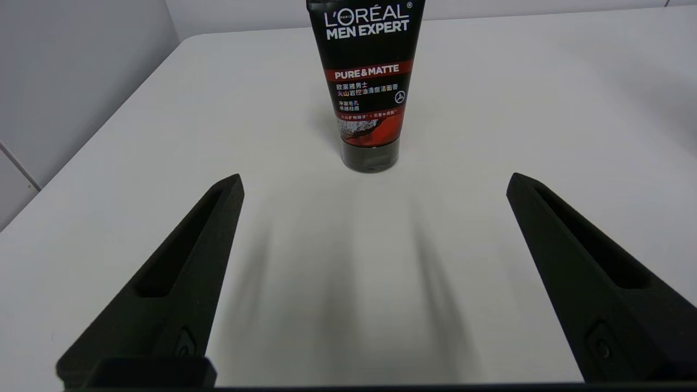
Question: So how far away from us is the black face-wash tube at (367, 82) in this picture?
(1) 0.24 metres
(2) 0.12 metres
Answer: 1

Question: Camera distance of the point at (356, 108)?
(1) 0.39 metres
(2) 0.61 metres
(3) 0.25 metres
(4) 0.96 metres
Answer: 3

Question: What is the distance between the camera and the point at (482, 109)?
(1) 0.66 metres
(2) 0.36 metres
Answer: 2

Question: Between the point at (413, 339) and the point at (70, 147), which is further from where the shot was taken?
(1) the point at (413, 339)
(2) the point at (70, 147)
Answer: 2

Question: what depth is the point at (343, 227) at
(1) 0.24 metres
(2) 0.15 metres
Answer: 1

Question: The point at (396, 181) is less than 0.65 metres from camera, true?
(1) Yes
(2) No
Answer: 1

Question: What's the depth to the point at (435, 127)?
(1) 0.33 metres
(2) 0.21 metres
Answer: 1

